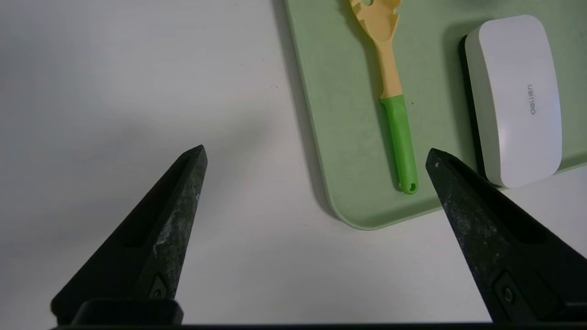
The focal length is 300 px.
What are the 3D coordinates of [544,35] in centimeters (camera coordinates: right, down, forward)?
(19.2, -10.1, 22.4)

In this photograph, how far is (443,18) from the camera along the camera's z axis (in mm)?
236

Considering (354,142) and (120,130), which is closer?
(120,130)

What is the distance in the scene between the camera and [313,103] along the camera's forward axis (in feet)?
0.706

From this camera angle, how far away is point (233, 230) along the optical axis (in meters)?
0.211

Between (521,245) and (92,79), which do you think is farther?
(92,79)

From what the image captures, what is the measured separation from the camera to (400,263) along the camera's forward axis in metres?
0.241

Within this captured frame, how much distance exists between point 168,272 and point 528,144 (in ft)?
0.852

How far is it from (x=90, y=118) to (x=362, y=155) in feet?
0.620

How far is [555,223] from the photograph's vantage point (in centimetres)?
27.3

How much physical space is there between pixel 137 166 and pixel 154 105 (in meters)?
0.042

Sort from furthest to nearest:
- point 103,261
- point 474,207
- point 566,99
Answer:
point 566,99
point 474,207
point 103,261

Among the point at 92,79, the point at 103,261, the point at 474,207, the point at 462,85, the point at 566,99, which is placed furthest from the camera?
the point at 566,99

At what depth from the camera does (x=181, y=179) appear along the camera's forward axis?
0.097 metres

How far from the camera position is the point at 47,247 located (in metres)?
0.187

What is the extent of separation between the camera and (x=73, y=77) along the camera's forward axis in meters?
0.186

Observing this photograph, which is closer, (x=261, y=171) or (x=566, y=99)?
(x=261, y=171)

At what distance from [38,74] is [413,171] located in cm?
26.1

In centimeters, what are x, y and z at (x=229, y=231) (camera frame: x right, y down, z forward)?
(-4.5, 4.6, 21.1)

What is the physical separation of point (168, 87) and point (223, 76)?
3.7cm

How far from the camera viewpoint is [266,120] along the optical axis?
0.212 m

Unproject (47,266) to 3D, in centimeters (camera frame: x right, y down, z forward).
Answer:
(-15.8, 6.4, 18.8)
